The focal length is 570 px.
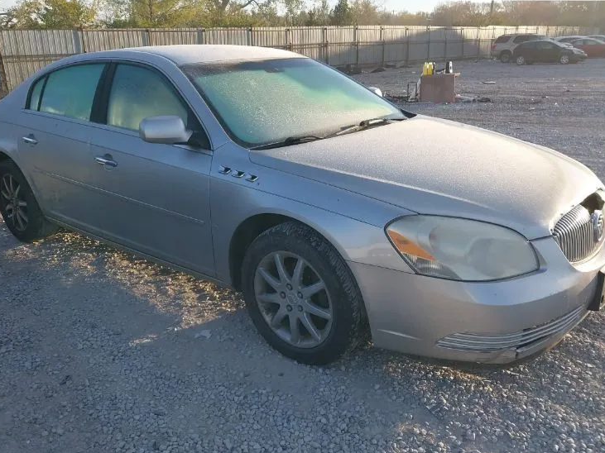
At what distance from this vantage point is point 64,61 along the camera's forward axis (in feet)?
14.6

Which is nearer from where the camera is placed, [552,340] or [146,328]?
[552,340]

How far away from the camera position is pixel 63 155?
4.13 m

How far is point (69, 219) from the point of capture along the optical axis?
14.3ft

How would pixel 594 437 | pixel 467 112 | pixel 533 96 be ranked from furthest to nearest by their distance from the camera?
pixel 533 96, pixel 467 112, pixel 594 437

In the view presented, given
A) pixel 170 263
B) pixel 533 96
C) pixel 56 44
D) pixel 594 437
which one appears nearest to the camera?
pixel 594 437

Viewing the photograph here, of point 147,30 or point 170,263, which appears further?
point 147,30

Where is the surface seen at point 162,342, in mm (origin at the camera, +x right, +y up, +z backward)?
(-819, -680, -3330)

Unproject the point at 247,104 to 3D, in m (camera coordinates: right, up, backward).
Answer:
(-0.34, 0.74, -3.47)

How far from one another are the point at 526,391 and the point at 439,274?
0.81m

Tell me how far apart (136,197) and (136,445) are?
1662mm

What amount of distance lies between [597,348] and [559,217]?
91 cm

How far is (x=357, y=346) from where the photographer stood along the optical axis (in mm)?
2965

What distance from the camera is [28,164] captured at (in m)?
4.53

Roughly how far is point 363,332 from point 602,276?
1.18 meters

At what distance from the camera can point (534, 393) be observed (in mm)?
2760

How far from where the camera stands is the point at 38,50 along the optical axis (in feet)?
62.3

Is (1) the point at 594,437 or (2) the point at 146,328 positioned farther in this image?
(2) the point at 146,328

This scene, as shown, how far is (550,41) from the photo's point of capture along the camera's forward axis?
102 ft

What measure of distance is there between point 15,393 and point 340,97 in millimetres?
2698

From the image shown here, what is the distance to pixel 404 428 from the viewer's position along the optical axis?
2550mm

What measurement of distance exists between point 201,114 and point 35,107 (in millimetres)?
2021

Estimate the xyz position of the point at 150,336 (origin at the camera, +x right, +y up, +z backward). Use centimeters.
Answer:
(-91, -66, -339)
